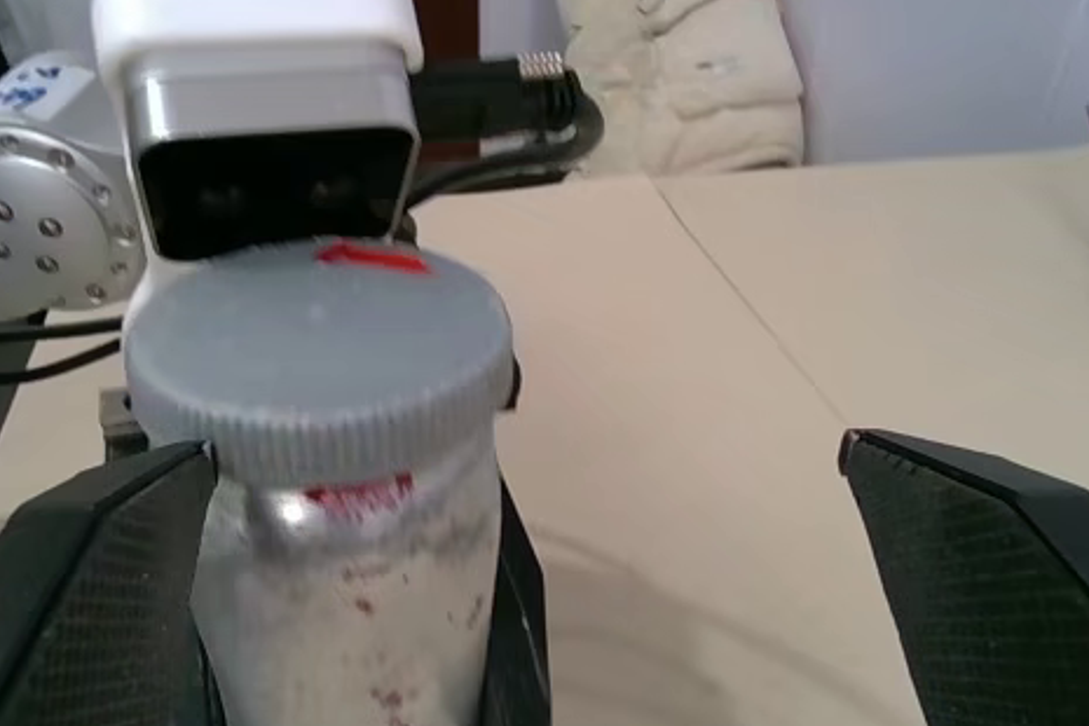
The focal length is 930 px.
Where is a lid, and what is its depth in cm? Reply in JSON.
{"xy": [333, 361], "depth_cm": 11.0}
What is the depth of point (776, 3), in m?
1.176
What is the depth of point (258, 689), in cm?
12.2
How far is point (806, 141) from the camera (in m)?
1.205
